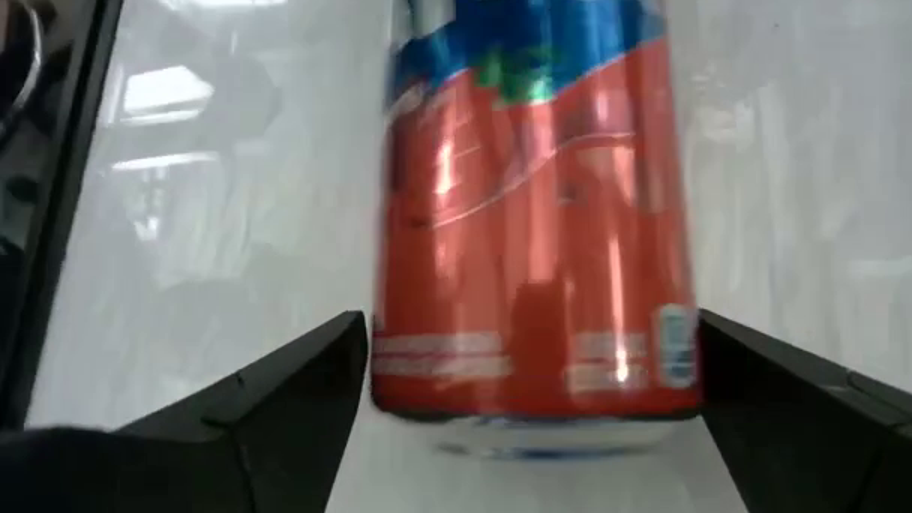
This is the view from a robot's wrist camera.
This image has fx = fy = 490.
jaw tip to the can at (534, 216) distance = 4.0 cm.
